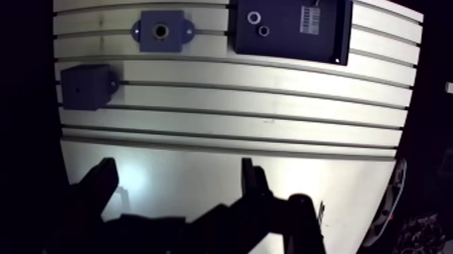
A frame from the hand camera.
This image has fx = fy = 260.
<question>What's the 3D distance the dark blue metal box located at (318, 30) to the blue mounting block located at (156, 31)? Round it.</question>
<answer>It's about 0.29 m.</answer>
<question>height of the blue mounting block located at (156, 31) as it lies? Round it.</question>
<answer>It stands 0.03 m high.</answer>
